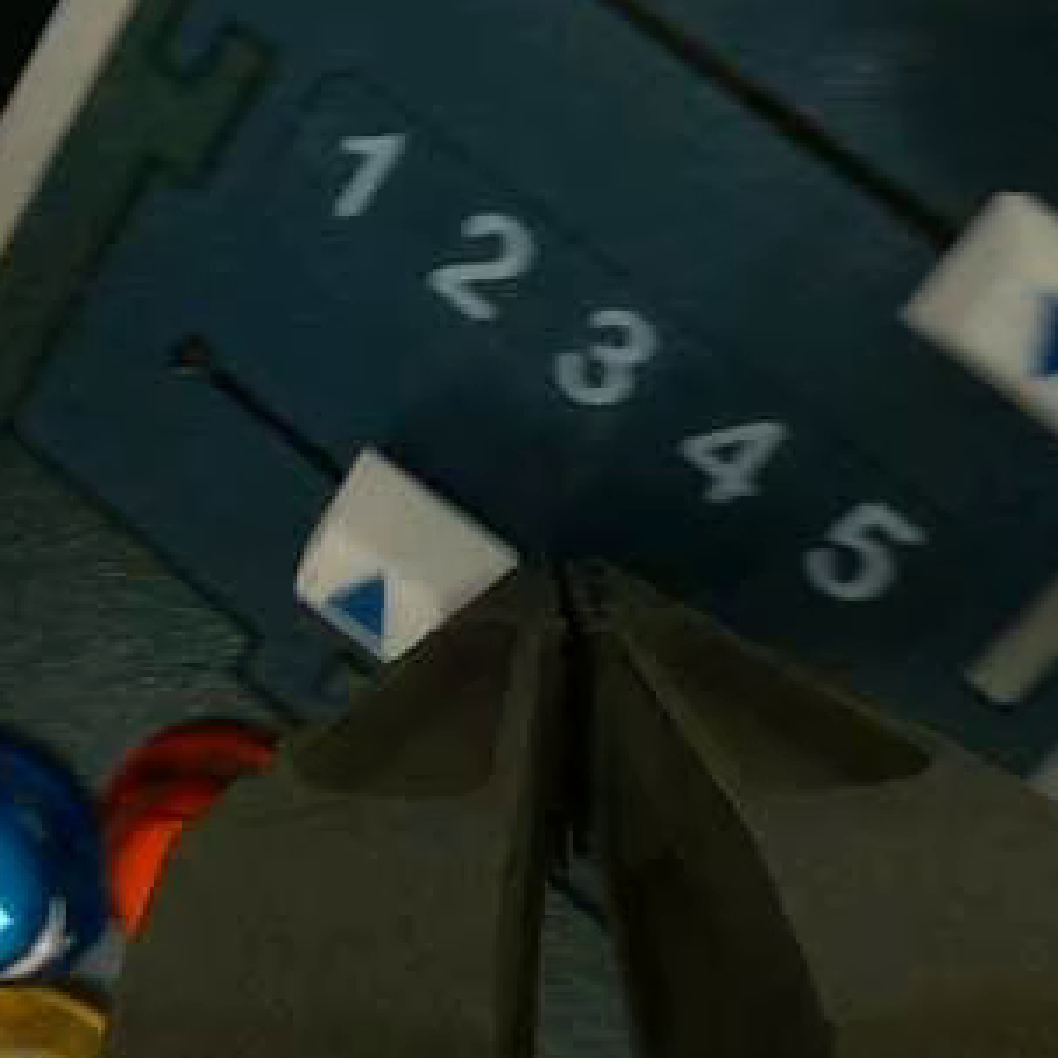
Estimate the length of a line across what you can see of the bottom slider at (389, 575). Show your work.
Real size ≈ 1.7 cm
Edge pixels: (345, 638), (443, 501)
Size in the image = √((443 - 345)² + (638 - 501)²) = 168 px
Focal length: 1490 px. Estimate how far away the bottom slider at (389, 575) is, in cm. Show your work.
Distance = focal length · real size / size in the image = 1490 · 1.7 / 168 = 15.1 cm
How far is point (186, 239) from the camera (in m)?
0.154
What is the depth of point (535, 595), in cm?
12.8
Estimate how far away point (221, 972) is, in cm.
7.1
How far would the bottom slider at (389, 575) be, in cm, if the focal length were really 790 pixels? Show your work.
Distance = focal length · real size / size in the image = 790 · 1.7 / 168 = 8.0 cm
